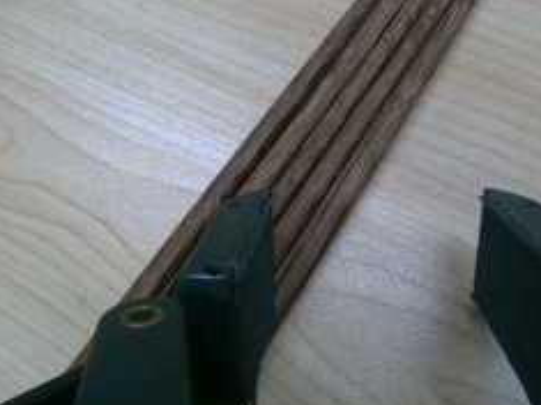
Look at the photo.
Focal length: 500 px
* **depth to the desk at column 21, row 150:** 13.7 cm.
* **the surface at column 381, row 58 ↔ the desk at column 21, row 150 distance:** 9.6 cm.
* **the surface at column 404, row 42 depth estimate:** 13.0 cm.
